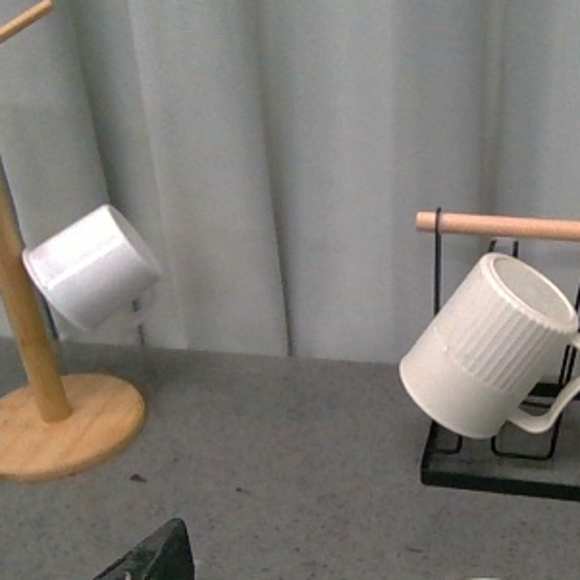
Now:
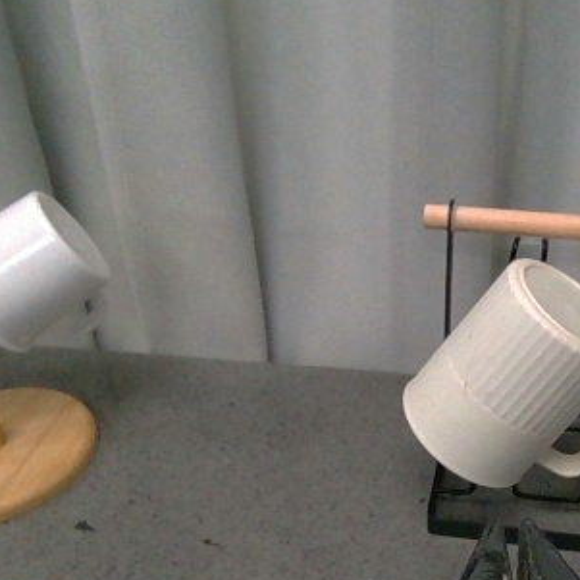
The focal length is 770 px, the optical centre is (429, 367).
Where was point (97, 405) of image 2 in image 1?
[144, 388]
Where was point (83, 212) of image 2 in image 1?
[139, 226]
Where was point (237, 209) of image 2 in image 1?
[265, 222]
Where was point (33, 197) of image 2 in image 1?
[105, 209]
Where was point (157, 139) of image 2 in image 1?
[200, 165]
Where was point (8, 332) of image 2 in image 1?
[83, 316]
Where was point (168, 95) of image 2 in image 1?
[211, 129]
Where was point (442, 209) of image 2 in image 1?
[431, 215]
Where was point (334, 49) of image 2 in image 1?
[346, 91]
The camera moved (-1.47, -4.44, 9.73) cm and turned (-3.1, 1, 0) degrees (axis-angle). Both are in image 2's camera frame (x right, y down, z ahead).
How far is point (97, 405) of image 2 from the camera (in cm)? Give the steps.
Same point in image 1: (144, 388)
Lens distortion: small
Corrected for the turn = (144, 388) rotated by (3.1, -1, 0) degrees = (129, 346)
Disparity in y = 346 − 405 = -59 px
Pixels from centre = 346 − 367 = -21 px
Depth = (focal length × move down − pixels from centre × move ahead) / disparity = (770 × (-4.44) − (-21) × 9.73) / (-59) = (-3418.8 − (-204.33)) / (-59) = -3214.47 / (-59) = 54.5 cm
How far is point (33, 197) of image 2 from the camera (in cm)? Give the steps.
Same point in image 1: (105, 209)
Lens distortion: small
Corrected for the turn = (105, 209) rotated by (3.1, -1, 0) degrees = (85, 164)
Disparity in x = 85 − 33 = 52 px
Pixels from centre = 85 − 429 = -344 px
Depth = (focal length × move right − pixels from centre × move ahead) / disparity = (770 × (-1.47) − (-344) × 9.73) / 52 = (-1131.9 − (-3347.12)) / 52 = 2215.22 / 52 = 42.6 cm
